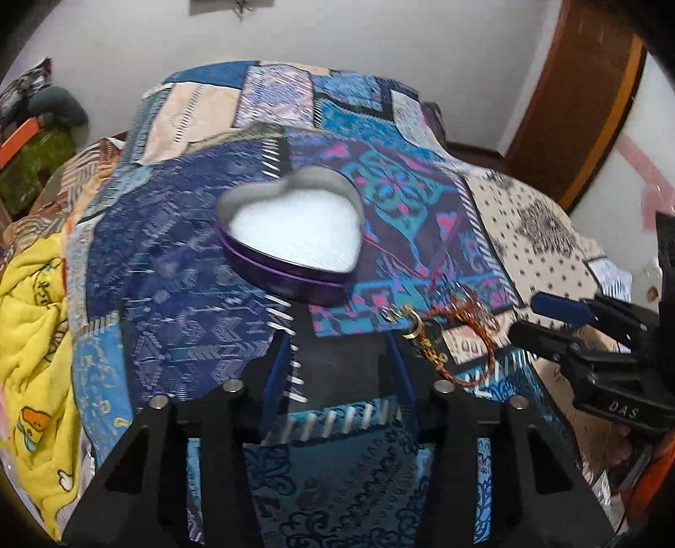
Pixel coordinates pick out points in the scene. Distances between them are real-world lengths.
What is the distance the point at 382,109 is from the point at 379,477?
0.720m

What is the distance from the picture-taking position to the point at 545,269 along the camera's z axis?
214mm

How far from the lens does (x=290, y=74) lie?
520 millimetres

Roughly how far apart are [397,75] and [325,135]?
4.524 ft

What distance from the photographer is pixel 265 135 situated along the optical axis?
0.820 ft

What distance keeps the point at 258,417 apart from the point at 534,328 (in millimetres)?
156

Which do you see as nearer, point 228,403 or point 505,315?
point 228,403

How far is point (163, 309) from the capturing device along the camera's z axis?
138 mm

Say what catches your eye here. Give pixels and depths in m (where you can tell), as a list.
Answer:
- braided red-gold cord (477,337)
- wooden door (582,106)
- yellow blanket (34,337)
- heart-shaped purple tin (295,236): 0.159 m

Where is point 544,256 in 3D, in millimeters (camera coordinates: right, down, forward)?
(230, -16, 223)

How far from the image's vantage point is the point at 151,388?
0.114 m

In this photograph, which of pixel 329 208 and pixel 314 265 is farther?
pixel 329 208

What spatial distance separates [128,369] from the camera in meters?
0.120

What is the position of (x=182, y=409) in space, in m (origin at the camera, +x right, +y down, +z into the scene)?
(-0.050, 0.044, 0.063)

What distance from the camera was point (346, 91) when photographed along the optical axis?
551mm

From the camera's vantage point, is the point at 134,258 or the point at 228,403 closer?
the point at 228,403

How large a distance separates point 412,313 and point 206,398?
0.457 ft

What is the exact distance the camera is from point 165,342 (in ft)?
0.412
